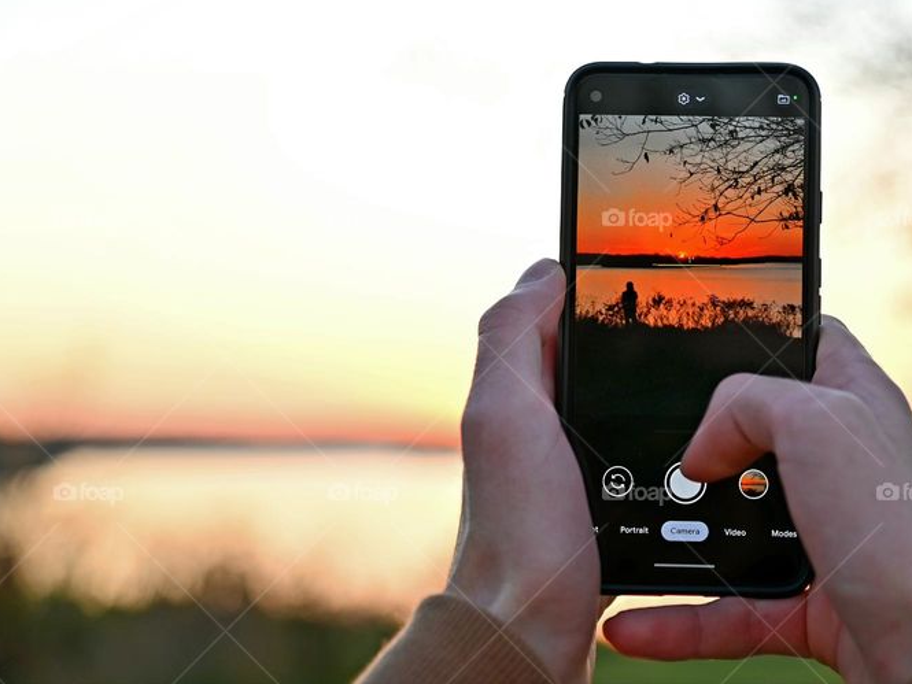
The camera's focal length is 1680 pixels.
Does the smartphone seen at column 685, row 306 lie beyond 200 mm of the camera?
yes
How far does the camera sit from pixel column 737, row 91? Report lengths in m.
0.464 m
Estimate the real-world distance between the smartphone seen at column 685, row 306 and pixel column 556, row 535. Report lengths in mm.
79 mm
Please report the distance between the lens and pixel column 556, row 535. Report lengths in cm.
40.2 cm
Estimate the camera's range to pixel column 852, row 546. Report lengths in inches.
14.1 in
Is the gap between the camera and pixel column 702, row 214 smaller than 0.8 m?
yes
